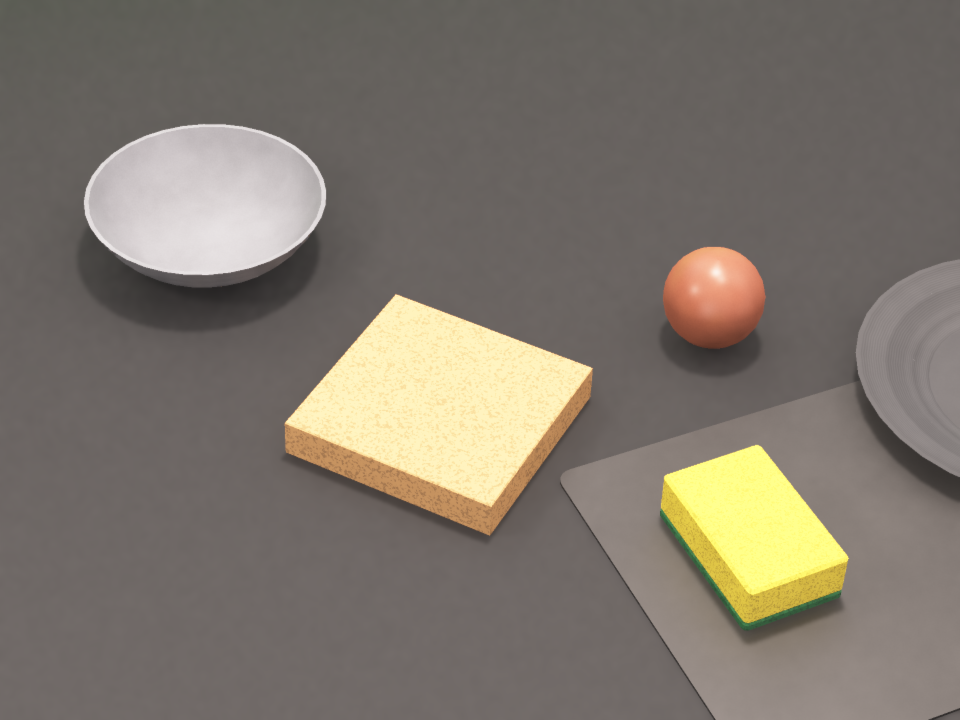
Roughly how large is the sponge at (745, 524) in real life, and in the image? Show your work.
Physical span: about 10.9 cm
Opposite edges: (701, 463), (806, 609)
Apparent span = sqrt((806 - 701)^2 + (609 - 463)^2) = 180 px
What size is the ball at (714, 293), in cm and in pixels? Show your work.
Physical span: about 6.5 cm
Opposite edges: (714, 247), (714, 348)
Apparent span = 348 - 247 = 101 px
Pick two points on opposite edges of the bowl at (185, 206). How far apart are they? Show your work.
Physical span: about 16.1 cm
Opposite edges: (84, 206), (324, 206)
Apparent span = 324 - 84 = 240 px
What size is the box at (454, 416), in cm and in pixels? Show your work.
Physical span: about 14.8 cm
Opposite edges: (334, 367), (547, 454)
Apparent span = sqrt((547 - 334)^2 + (454 - 367)^2) = 230 px
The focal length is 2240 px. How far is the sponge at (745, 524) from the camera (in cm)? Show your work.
Depth = focal length * physical span / apparent span = 2240 * 10.9 / 180 = 135.6 cm
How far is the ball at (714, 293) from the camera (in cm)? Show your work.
Depth = focal length * physical span / apparent span = 2240 * 6.5 / 101 = 144.2 cm
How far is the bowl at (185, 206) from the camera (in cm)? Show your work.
Depth = focal length * physical span / apparent span = 2240 * 16.1 / 240 = 150.3 cm
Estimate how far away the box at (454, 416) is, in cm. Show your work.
Depth = focal length * physical span / apparent span = 2240 * 14.8 / 230 = 144.1 cm
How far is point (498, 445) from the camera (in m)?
1.38
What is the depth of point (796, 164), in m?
1.63
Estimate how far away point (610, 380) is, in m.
1.46
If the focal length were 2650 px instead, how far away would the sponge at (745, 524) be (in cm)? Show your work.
Depth = focal length * physical span / apparent span = 2650 * 10.9 / 180 = 160.5 cm
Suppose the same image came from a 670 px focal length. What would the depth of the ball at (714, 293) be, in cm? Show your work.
Depth = focal length * physical span / apparent span = 670 * 6.5 / 101 = 43.1 cm
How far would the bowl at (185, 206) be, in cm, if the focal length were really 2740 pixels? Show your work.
Depth = focal length * physical span / apparent span = 2740 * 16.1 / 240 = 183.8 cm
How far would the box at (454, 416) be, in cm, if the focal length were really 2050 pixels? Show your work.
Depth = focal length * physical span / apparent span = 2050 * 14.8 / 230 = 131.9 cm
